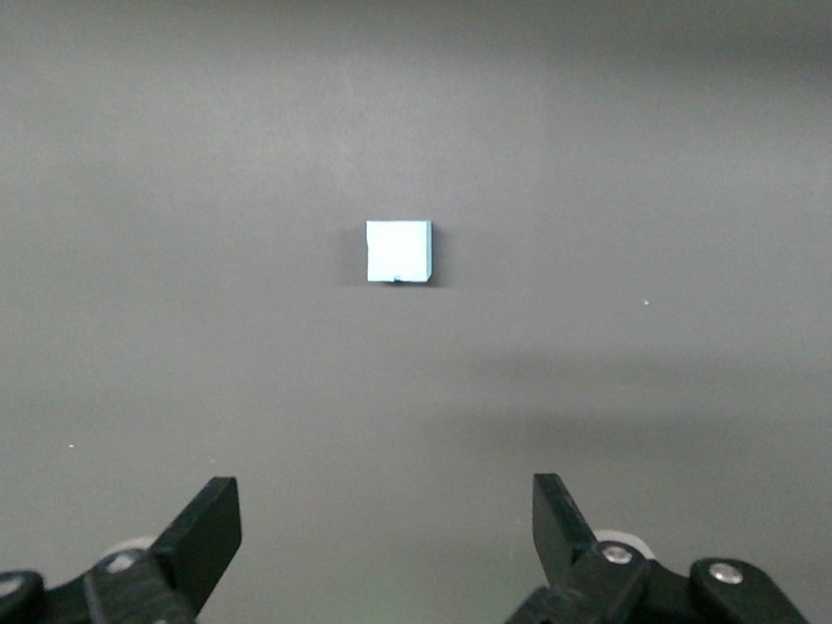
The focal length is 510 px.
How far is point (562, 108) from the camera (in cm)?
51.9
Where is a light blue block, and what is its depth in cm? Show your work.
Pixel: (397, 243)
Edges: (368, 251), (430, 251)
Span in the image = 430 - 368 = 62 px
Physical span ~ 6.4 cm
Depth = focal length * physical span / span in the image = 510 * 6.4 / 62 = 52.6 cm
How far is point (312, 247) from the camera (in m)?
0.57
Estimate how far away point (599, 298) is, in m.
0.55
